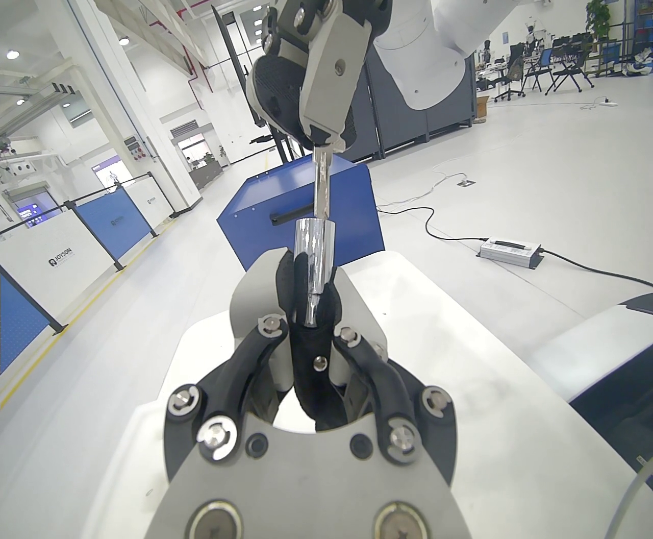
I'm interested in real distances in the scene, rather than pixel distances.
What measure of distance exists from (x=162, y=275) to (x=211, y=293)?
49.07 inches

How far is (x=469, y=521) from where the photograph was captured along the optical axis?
0.204 m

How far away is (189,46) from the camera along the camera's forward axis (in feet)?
17.029

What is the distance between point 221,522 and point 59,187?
6751 mm

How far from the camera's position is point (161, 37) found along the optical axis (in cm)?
508.7

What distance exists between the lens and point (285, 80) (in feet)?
0.363

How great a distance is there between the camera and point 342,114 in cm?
10.7

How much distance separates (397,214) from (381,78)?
8.252ft

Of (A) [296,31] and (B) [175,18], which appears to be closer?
(A) [296,31]

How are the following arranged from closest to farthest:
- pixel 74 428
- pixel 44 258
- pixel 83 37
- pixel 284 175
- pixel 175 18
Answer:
pixel 284 175 → pixel 74 428 → pixel 44 258 → pixel 83 37 → pixel 175 18

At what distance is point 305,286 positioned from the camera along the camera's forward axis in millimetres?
111

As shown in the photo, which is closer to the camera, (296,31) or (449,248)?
(296,31)

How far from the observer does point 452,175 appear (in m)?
2.522

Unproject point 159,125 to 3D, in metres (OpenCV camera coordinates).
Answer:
(-3.281, -3.201, 5.056)

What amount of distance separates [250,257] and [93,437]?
1.458 m

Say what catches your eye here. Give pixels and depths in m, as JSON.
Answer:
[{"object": "lock", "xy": [315, 254], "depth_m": 0.113}, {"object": "key", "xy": [321, 189], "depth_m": 0.120}]

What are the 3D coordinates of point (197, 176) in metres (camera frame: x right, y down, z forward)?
(-3.343, -2.833, 7.020)

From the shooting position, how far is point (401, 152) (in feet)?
13.010
